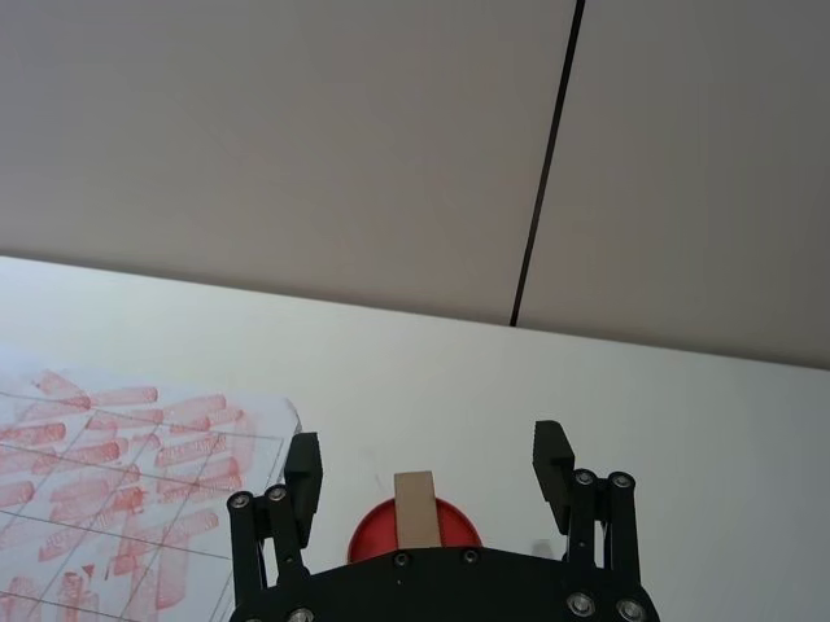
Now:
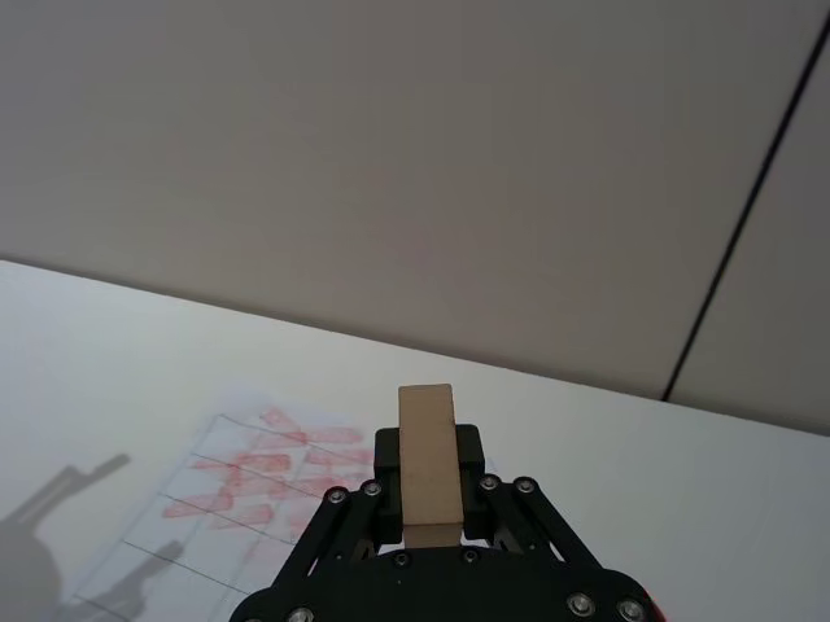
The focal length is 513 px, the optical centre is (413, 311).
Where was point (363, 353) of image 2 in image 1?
[177, 305]
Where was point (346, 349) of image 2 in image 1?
[157, 302]
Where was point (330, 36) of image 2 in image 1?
out of view
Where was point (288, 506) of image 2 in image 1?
[56, 479]
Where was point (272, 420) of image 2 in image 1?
[52, 386]
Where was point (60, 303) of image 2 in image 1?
out of view
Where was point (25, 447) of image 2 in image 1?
out of view
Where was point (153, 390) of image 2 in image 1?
out of view
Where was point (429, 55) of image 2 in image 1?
out of view
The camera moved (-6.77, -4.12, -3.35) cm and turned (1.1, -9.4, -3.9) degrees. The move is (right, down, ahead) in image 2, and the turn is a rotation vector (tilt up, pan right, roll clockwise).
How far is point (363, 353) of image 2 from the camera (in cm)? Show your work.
In image 1: (177, 305)
Lens distortion: small
Without the rotation = (177, 305) rotated by (-1.1, 9.4, 3.9) degrees = (273, 303)
Disparity in x = 273 - 363 = -90 px
Pixels from centre = 273 - 413 = -140 px
Depth = (focal length × move right - pixels from centre × move ahead) / disparity = (513 × (-6.77) - (-140) × (-3.35)) / (-90) = (-3473.01 - 469) / (-90) = -3942.01 / (-90) = 43.8 cm
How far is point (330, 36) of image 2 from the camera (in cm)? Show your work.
In image 1: out of view, so can't triangulate
Depth ≈ 30.2 cm
